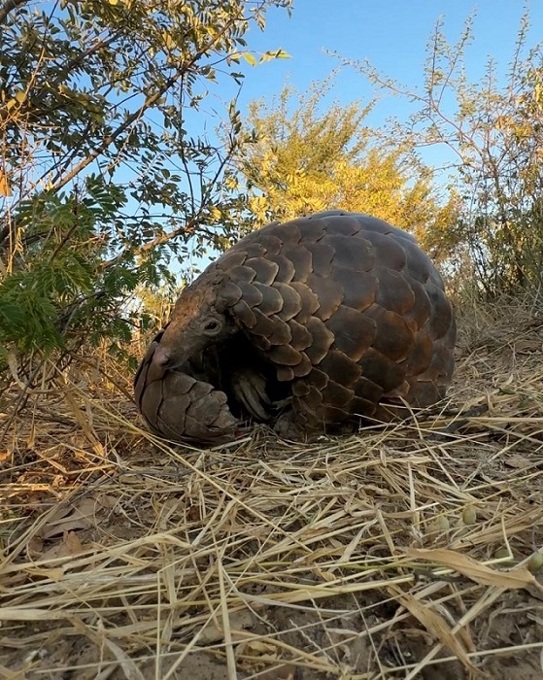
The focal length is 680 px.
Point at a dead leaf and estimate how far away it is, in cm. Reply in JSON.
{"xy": [434, 626], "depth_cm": 49.5}
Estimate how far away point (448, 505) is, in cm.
64.6
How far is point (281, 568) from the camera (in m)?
0.575
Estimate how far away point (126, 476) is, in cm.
73.7
